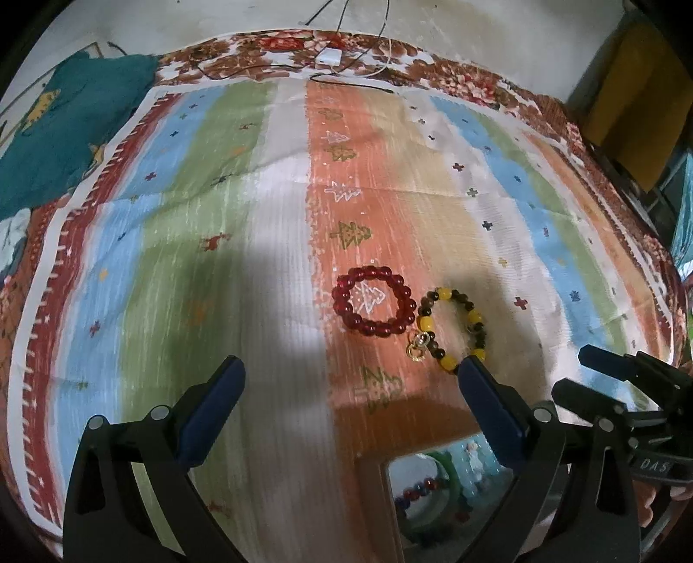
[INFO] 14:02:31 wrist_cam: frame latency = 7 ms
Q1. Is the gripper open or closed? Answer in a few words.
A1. The gripper is open.

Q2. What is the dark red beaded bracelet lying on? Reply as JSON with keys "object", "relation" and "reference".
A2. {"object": "dark red beaded bracelet", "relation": "on", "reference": "striped cloth"}

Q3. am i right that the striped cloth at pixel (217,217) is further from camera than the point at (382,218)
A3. Nope

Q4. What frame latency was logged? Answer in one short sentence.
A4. The logged frame latency was 7 ms.

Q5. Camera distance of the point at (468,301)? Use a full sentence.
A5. The range from the camera to the point at (468,301) is 248 millimetres.

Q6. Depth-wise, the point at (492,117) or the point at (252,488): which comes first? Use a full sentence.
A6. Checking the point at (492,117) against the point at (252,488), the one with less depth is the point at (252,488).

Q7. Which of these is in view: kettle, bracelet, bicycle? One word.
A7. Bracelet

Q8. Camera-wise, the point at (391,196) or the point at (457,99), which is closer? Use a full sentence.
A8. Comparing the point at (391,196) and the point at (457,99), the smaller distance from the camera belongs to the point at (391,196).

